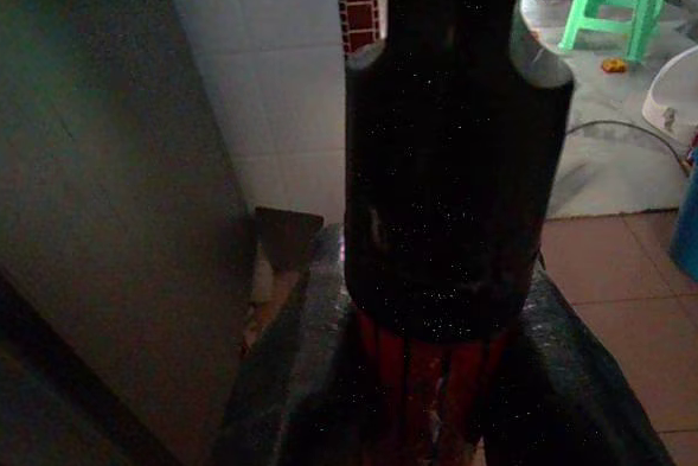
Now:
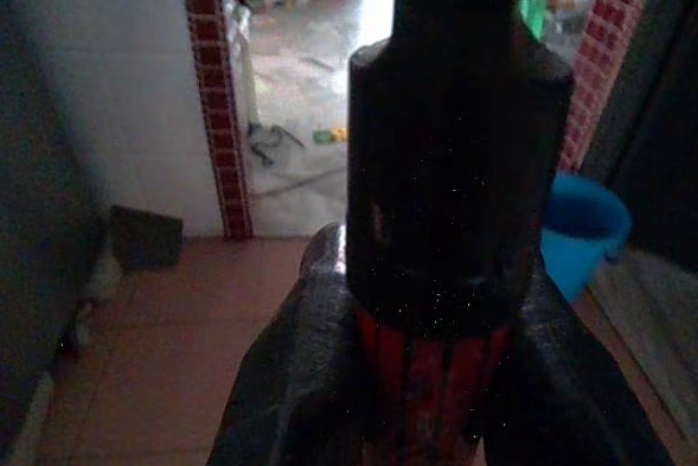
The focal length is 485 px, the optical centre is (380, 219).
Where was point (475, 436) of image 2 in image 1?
on the gripper
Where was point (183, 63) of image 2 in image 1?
[333, 55]
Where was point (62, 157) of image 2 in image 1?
[221, 161]
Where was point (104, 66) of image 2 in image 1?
[256, 66]
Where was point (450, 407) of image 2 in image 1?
on the gripper
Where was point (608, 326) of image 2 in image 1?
out of view
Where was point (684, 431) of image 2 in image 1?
out of view
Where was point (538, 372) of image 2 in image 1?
on the gripper
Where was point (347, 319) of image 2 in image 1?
on the gripper
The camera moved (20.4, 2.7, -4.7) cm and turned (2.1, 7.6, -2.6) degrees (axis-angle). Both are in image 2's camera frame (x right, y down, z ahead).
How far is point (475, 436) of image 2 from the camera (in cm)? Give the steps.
Same point in image 1: it moves with the camera, so can't triangulate
Depth by eye ≈ 7.3 cm
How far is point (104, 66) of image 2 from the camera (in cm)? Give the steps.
Same point in image 1: (256, 66)
Lens distortion: small
Corrected for the turn = (256, 66) rotated by (-2.1, -7.6, 2.6) degrees = (194, 72)
Shift in x = 194 - 104 = 90 px
Pixels from centre = 194 - 380 = -186 px
Depth = (focal length × move right - pixels from centre × move ahead) / shift = (485 × 20.4 - (-186) × (-4.7)) / 90 = (9894 - 874.2) / 90 = 9019.8 / 90 = 100.2 cm
